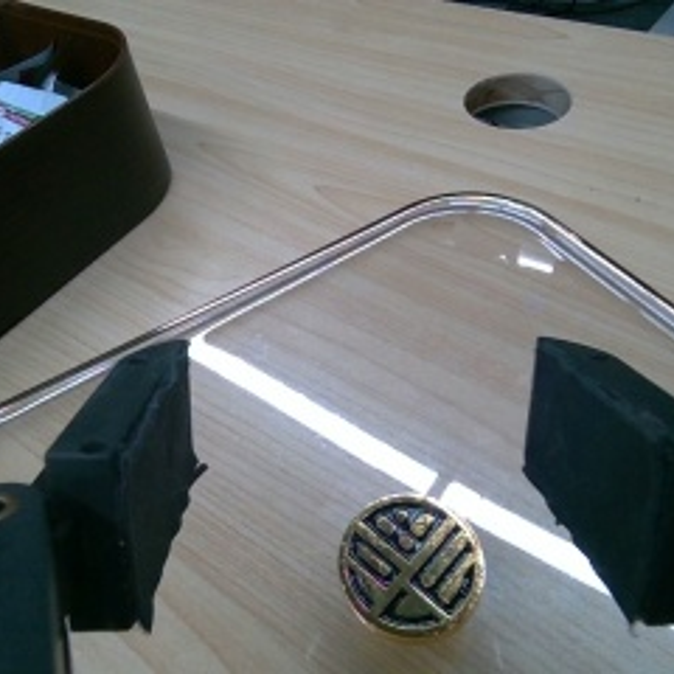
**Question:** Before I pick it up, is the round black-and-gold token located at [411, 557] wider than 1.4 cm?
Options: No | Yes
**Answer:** Yes

